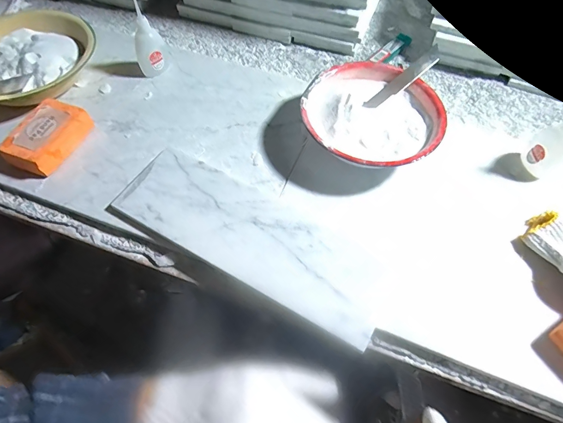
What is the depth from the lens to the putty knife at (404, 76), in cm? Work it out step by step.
Edges: (369, 108), (438, 51)
True span parallel to the image plane ~ 10.3 cm
Span in pixels = sqrt((438 - 369)**2 + (108 - 51)**2) = 89 px
Focal length ~ 370 px
Distance = focal length * true span / span in pixels = 370 * 10.3 / 89 = 42.8 cm
